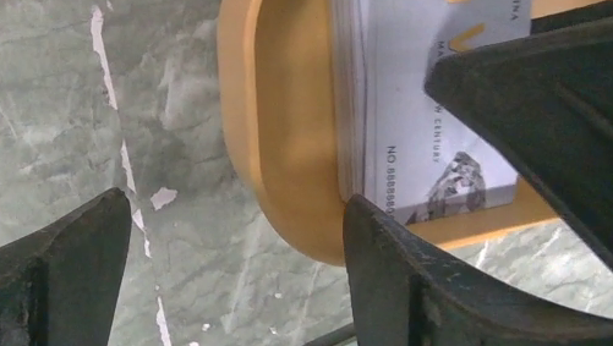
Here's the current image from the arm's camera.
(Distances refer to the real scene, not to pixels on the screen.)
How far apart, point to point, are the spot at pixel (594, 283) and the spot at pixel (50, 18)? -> 26.4 cm
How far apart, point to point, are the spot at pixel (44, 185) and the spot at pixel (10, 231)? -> 1.8 cm
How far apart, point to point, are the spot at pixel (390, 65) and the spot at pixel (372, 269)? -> 6.7 cm
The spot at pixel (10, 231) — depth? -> 15.7 cm
